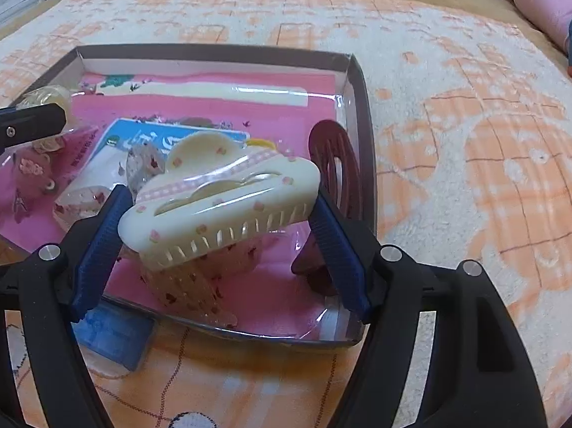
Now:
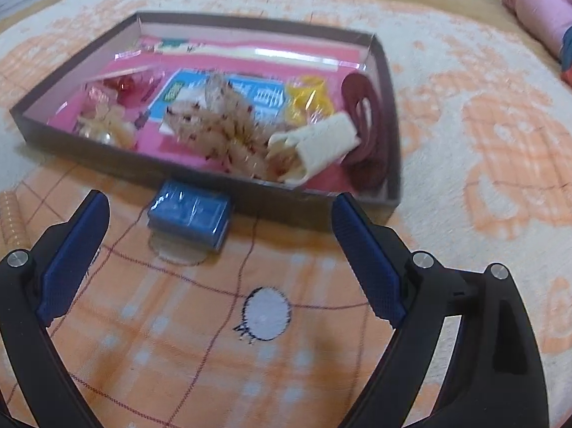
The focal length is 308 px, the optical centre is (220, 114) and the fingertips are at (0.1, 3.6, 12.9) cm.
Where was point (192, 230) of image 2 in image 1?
[104, 352]
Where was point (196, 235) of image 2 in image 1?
[110, 357]
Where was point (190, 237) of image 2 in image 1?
[105, 356]
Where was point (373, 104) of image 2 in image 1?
[345, 160]
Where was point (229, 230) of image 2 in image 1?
[153, 345]
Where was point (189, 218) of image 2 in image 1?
[98, 340]
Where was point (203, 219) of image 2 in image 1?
[114, 343]
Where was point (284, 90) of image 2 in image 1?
[236, 142]
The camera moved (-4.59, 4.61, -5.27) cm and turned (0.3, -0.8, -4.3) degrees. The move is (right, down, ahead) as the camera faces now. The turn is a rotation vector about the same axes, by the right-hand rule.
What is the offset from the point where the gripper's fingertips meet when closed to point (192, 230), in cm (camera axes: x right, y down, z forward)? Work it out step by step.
Match in image 1: (104, 352)
Lens distortion: too large to triangulate
Depth by eye ≈ 15.3 cm
Right of the camera ≈ -1.4 cm
Down from the camera ≈ 6.1 cm
Offset = (right, down, depth) − fingertips = (-1.4, 6.1, 15.3) − (0.1, 3.6, 12.9) = (-1.5, 2.5, 2.4) cm
Between the fingers? no
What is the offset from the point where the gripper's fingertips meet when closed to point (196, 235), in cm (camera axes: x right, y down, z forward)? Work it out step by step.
Match in image 1: (110, 357)
Lens distortion: too large to triangulate
Depth by eye ≈ 15.4 cm
Right of the camera ≈ -1.2 cm
Down from the camera ≈ 6.4 cm
Offset = (right, down, depth) − fingertips = (-1.2, 6.4, 15.4) − (0.1, 3.6, 12.9) = (-1.3, 2.8, 2.5) cm
Between the fingers? no
